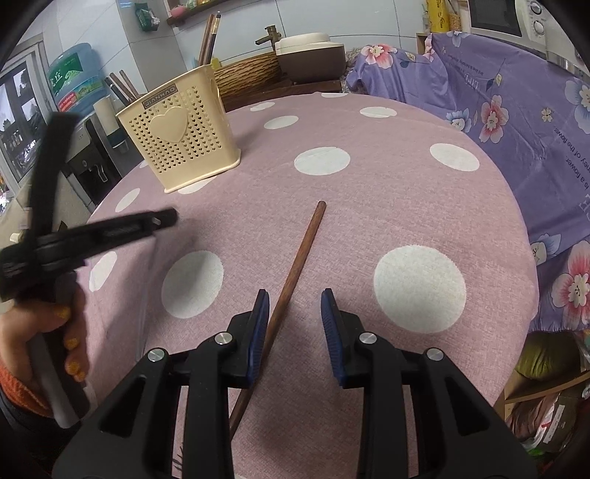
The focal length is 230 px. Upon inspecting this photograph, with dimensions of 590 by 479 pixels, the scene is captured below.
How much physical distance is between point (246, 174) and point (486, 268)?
28.0 centimetres

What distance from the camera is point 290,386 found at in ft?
0.369

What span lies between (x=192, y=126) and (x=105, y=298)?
0.243 m

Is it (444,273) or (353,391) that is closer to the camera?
(353,391)

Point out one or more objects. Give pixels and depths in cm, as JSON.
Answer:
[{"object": "holder", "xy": [180, 136], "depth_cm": 25.3}, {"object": "wicker basket", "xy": [250, 74], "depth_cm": 66.6}, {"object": "brown pot", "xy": [309, 59], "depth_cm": 55.5}, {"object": "brown wooden chopstick", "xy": [298, 258], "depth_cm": 17.0}]

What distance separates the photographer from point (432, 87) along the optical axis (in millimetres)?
561

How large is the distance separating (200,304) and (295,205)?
125 millimetres

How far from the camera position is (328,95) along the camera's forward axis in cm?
47.6

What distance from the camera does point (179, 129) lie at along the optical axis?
0.803ft

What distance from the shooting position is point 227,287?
0.560 ft

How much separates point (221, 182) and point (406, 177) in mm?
225

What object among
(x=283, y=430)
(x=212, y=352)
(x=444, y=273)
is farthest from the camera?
(x=444, y=273)

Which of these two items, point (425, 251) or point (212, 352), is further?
point (425, 251)

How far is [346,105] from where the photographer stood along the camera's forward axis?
0.401 m

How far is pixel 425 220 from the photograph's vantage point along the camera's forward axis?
0.170 metres

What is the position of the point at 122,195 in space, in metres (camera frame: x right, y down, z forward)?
(-0.376, -0.093, 0.383)

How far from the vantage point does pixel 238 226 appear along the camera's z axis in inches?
8.52

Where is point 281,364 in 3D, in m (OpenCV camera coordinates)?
(-0.008, 0.077, 0.123)
